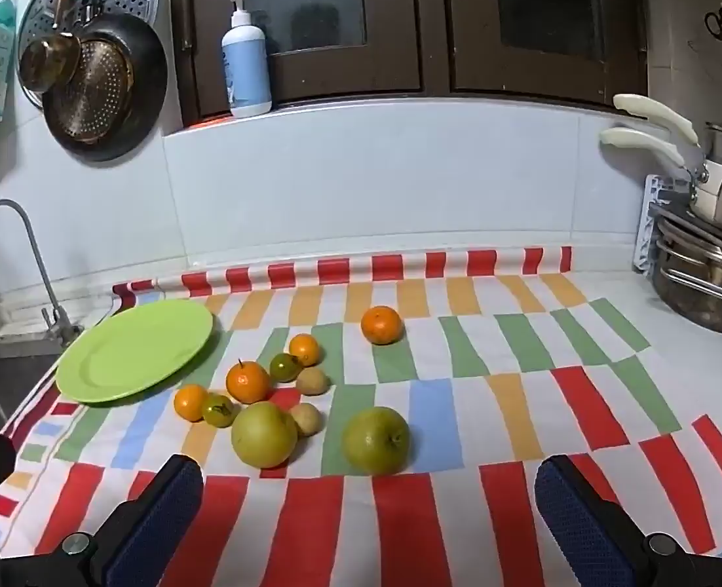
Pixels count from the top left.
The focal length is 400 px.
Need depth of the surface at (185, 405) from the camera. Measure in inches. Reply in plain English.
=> Somewhere near 12.9 in.
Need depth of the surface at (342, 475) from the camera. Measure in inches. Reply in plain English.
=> Somewhere near 10.8 in.
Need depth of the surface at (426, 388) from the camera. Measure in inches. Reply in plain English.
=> Somewhere near 14.1 in.
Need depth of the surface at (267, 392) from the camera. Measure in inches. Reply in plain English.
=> Somewhere near 14.5 in.
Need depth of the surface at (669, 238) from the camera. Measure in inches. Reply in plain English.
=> Somewhere near 17.3 in.
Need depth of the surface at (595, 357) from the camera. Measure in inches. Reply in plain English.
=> Somewhere near 14.7 in.
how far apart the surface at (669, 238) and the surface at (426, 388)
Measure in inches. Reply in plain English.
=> About 16.3 in.
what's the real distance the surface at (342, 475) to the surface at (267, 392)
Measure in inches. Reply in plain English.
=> Just about 5.0 in.
